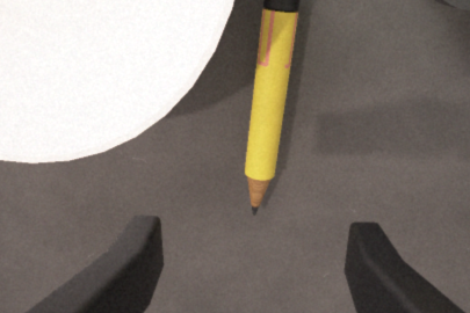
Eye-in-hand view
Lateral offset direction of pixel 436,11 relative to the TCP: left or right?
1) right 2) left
1)
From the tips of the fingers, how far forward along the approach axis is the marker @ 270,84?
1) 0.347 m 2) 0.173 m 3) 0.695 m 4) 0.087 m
4)
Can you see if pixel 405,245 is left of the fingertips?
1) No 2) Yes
1)
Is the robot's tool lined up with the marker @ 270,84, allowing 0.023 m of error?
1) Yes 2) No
2)
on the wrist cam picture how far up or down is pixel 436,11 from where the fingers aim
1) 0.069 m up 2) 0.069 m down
1)
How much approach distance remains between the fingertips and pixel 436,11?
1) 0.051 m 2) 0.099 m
2)
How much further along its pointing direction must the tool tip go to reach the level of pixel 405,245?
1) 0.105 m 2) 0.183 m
1)
